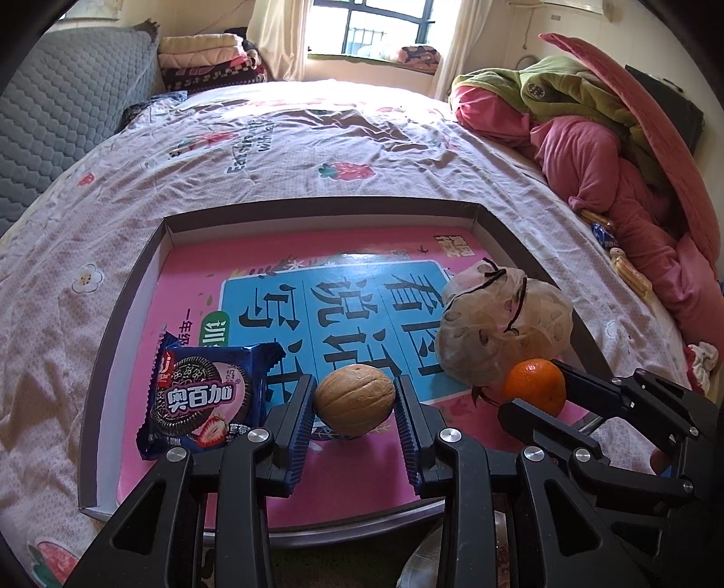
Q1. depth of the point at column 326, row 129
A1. Depth: 17.4 inches.

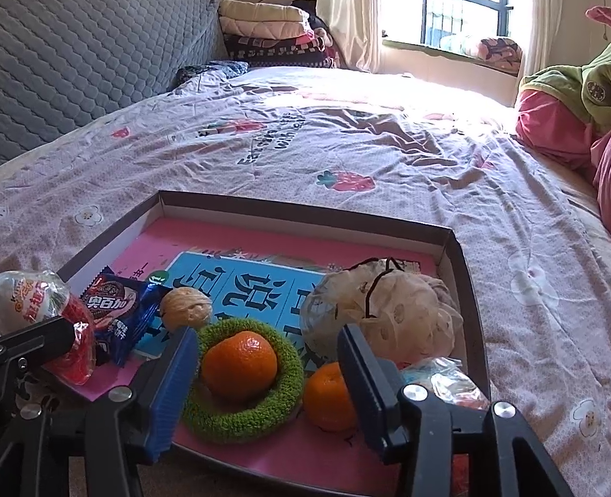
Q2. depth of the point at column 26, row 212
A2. Depth: 12.1 inches.

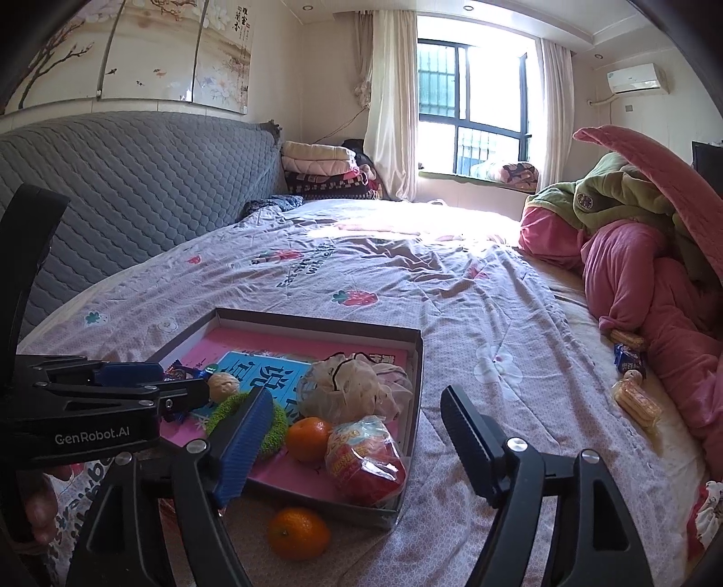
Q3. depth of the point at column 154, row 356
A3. Depth: 10.8 inches.

